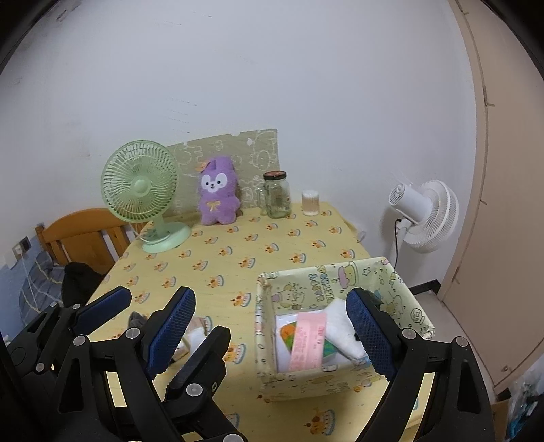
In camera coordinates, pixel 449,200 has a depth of 20.0 in.
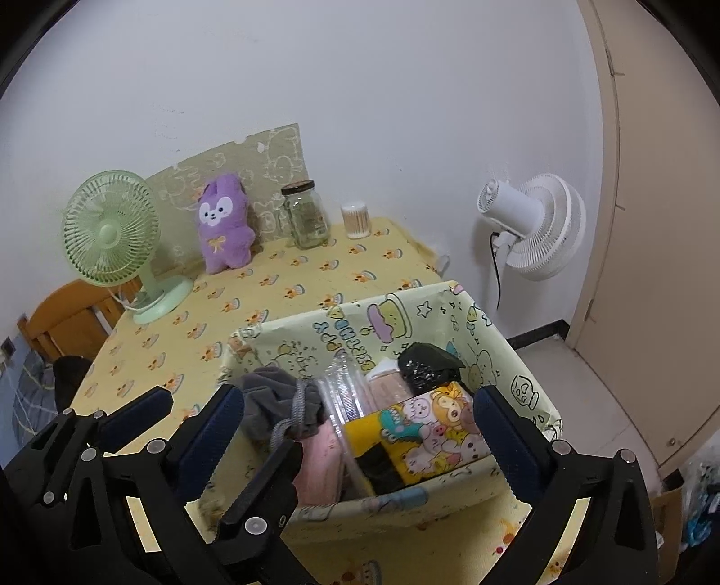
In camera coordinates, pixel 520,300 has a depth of 37.6 in.
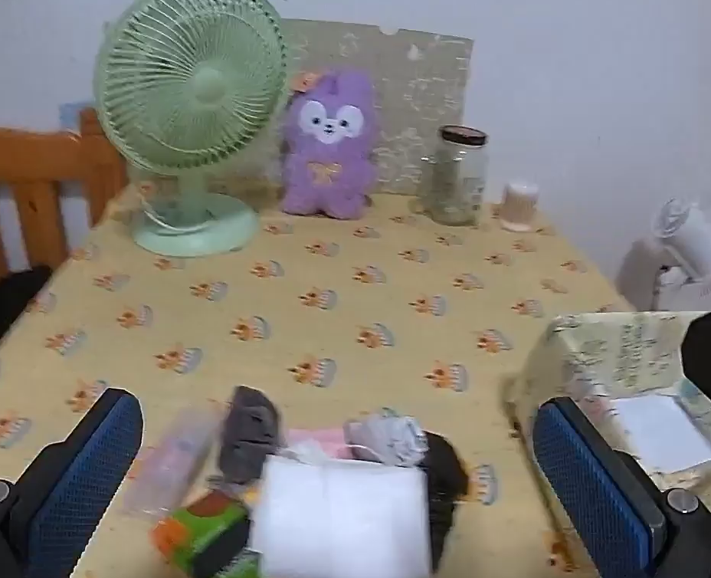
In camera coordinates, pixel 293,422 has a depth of 14.3 in.
